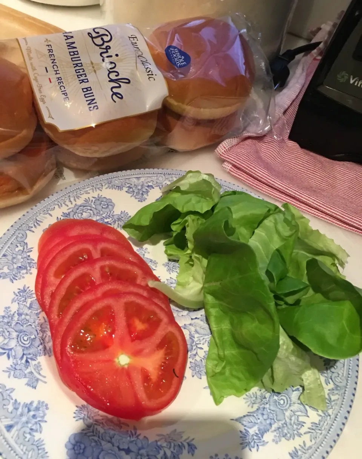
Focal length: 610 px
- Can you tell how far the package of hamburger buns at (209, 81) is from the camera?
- 51.8 cm
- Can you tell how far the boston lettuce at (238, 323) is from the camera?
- 43.9 cm
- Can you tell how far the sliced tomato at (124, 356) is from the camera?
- 42.5 cm
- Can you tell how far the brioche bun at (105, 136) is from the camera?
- 49.6 cm
